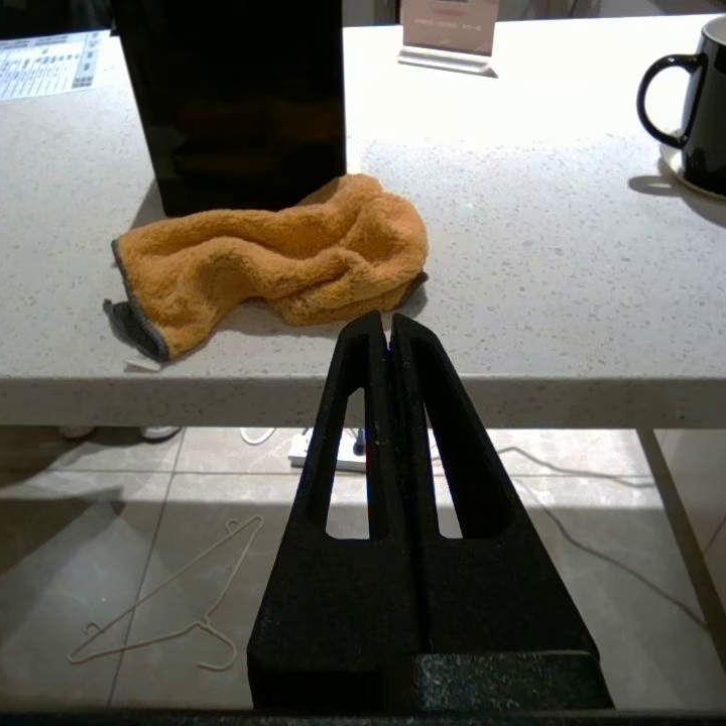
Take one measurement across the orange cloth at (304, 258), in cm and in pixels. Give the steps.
Real span ≈ 18.4 cm
Edge pixels: (105, 307), (425, 229)
Apparent span = √((425 - 105)² + (307 - 229)²) = 329 px
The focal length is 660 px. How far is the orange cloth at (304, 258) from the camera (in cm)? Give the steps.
Depth = focal length · real span / apparent span = 660 · 18.4 / 329 = 36.9 cm
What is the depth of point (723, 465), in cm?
107.8
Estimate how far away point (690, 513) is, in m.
1.181
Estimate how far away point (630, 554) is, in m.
1.159
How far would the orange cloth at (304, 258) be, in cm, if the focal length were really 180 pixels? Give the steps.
Depth = focal length · real span / apparent span = 180 · 18.4 / 329 = 10.1 cm
